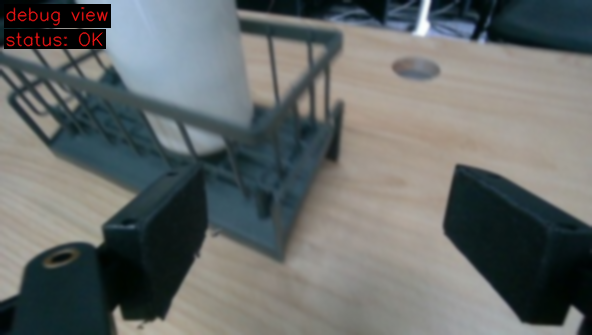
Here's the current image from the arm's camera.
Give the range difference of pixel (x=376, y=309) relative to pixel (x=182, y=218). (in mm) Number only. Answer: 86
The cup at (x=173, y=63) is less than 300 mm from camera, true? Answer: yes
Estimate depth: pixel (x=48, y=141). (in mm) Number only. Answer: 253
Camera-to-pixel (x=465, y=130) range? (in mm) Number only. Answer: 256
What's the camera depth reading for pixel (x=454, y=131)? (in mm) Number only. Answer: 256
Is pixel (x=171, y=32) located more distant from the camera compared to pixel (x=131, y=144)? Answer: no
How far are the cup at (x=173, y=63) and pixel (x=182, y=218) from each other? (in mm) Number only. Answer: 92
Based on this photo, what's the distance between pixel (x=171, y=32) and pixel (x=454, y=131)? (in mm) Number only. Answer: 228
